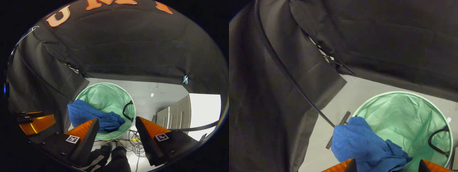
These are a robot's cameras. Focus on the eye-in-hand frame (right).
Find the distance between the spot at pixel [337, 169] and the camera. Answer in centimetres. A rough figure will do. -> 11
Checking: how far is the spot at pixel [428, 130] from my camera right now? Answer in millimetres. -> 353
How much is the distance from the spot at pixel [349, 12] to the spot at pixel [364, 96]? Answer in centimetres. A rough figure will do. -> 62
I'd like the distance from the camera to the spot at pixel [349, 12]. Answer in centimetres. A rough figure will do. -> 51
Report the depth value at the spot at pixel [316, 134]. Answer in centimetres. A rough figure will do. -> 81
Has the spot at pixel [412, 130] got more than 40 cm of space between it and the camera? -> yep
